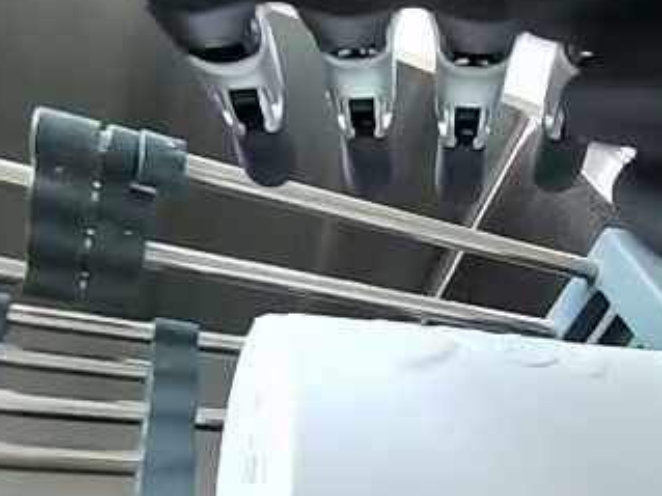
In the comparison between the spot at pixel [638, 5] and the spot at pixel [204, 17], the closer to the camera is the spot at pixel [638, 5].
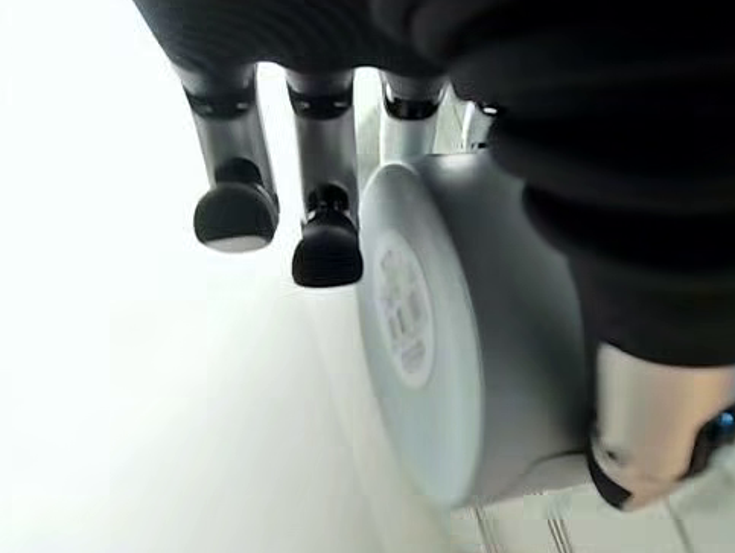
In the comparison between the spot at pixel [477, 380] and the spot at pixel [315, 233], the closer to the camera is the spot at pixel [477, 380].
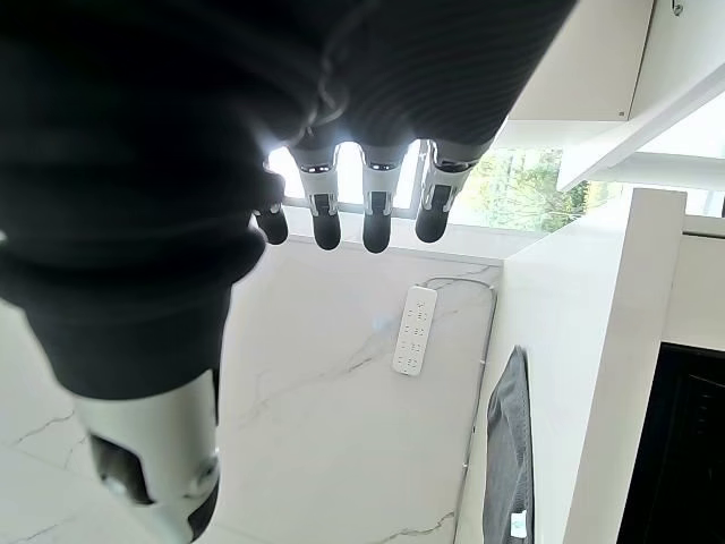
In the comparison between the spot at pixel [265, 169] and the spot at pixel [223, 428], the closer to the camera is the spot at pixel [265, 169].
